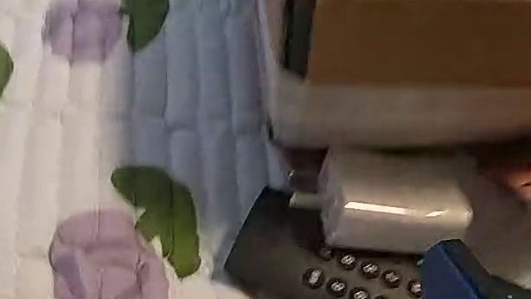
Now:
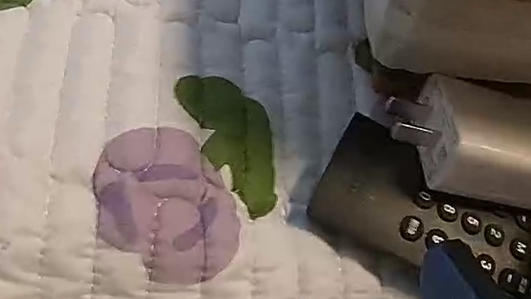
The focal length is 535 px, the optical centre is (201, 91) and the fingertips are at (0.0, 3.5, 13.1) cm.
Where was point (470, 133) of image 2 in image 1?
[358, 197]
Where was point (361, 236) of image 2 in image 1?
[272, 287]
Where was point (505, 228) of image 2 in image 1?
[402, 271]
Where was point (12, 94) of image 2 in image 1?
out of view
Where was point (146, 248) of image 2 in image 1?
out of view
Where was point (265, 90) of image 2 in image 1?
[189, 172]
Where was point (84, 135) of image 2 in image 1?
[41, 218]
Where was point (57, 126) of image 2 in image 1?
[19, 212]
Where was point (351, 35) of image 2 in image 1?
[263, 118]
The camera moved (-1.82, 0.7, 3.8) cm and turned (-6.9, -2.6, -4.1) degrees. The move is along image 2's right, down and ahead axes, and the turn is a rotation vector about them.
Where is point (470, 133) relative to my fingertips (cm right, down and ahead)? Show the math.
Same point in image 1: (358, 197)
Lens distortion: too large to triangulate
Estimated depth: about 14.1 cm
Right of the camera: about 7.9 cm
Down from the camera: about 1.2 cm
From the fingertips = (right, down, depth) - fingertips = (7.9, 1.2, 14.1) - (0.0, 3.5, 13.1) = (7.9, -2.3, 1.0) cm
Between the fingers? no
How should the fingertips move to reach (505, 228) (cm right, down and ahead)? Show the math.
Same point in image 1: (402, 271)
Lens distortion: too large to triangulate
Estimated depth: about 14.8 cm
Right of the camera: about 9.8 cm
Down from the camera: about 4.4 cm
From the fingertips = (right, down, depth) - fingertips = (9.8, 4.4, 14.8) - (0.0, 3.5, 13.1) = (9.8, 0.9, 1.7) cm
Between the fingers? no
